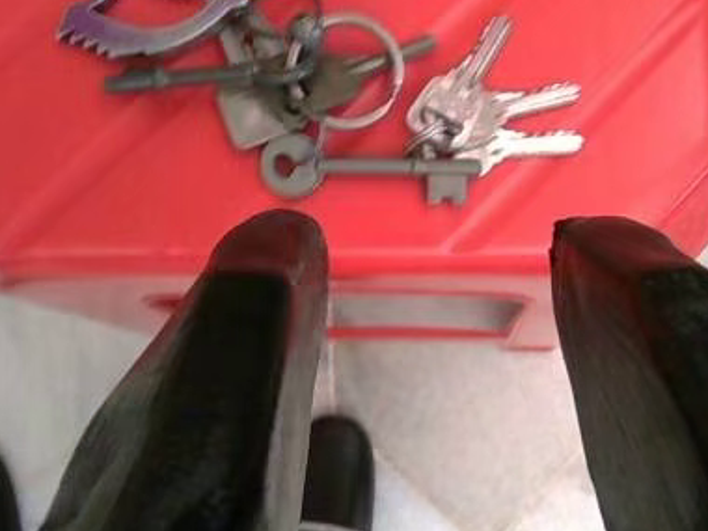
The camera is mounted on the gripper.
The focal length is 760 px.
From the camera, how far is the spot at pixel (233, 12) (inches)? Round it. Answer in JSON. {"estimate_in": 9}
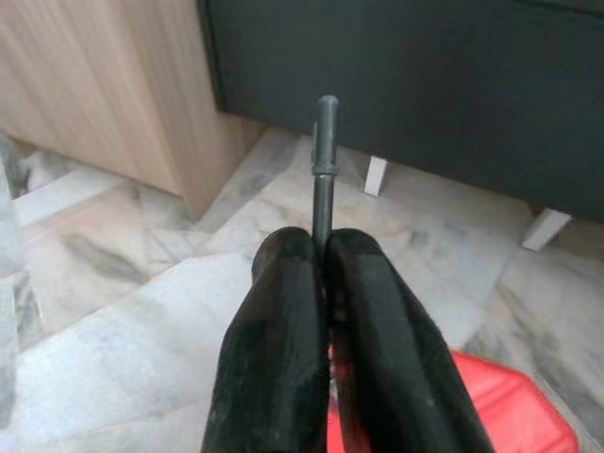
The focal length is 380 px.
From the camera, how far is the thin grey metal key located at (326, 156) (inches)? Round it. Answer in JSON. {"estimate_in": 4}
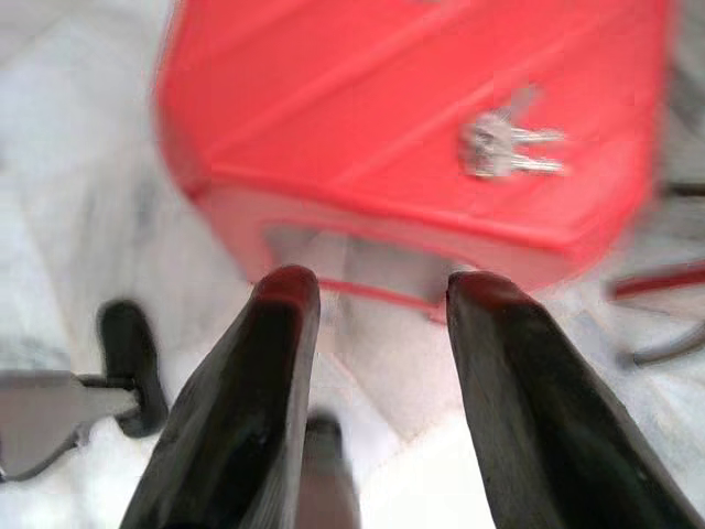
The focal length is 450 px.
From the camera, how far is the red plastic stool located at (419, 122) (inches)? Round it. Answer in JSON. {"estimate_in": 9}
